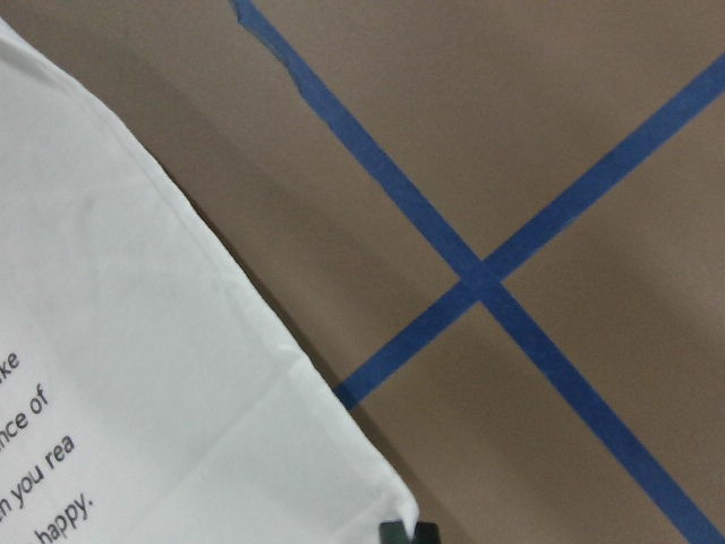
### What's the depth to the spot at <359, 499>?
The depth is 7.2 in.

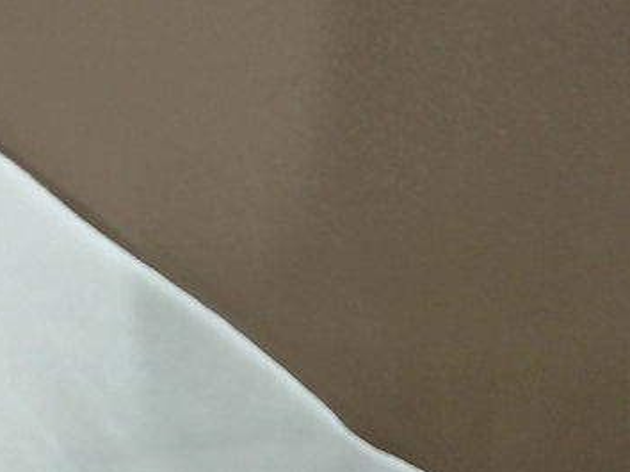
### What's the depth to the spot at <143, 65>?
The depth is 5.7 in.

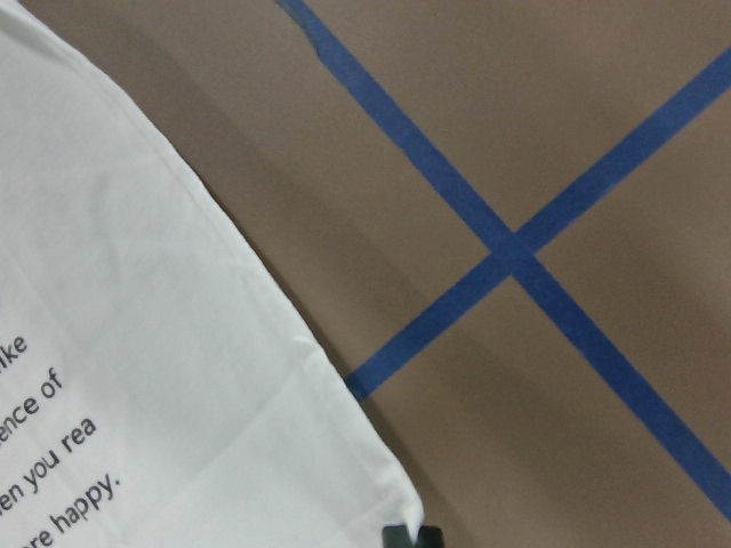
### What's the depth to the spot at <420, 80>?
The depth is 7.5 in.

